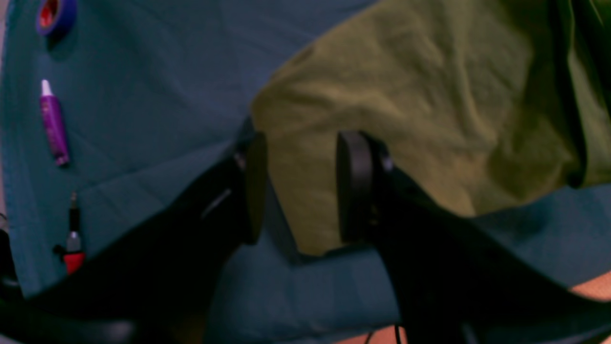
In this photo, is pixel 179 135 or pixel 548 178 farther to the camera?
pixel 179 135

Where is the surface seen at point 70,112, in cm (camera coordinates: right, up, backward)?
(-24.6, 6.4, -26.2)

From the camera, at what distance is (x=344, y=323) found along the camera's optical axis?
0.646 ft

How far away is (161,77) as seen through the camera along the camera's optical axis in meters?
0.23

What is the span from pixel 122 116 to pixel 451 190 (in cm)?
29.1

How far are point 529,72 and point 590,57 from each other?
34mm

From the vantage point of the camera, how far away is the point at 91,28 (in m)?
0.25

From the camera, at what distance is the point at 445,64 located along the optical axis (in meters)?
0.17

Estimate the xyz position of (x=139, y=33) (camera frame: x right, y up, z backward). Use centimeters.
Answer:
(-15.9, 13.1, -23.9)

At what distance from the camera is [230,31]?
0.708 feet

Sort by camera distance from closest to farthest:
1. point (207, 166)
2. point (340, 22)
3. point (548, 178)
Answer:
point (548, 178), point (340, 22), point (207, 166)

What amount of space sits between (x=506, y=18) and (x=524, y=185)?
107mm

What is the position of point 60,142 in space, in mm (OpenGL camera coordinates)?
(-249, 32, -254)

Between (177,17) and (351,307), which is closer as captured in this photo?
(351,307)

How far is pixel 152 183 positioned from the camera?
0.24m

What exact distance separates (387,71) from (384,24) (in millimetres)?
30

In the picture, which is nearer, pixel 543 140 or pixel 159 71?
pixel 543 140

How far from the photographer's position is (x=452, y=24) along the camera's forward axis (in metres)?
0.17

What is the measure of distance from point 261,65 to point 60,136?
22.0cm

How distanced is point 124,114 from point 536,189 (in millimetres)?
335

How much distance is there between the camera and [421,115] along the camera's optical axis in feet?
0.58

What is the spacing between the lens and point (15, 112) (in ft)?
0.93

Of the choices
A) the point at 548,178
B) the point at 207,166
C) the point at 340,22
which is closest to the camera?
the point at 548,178
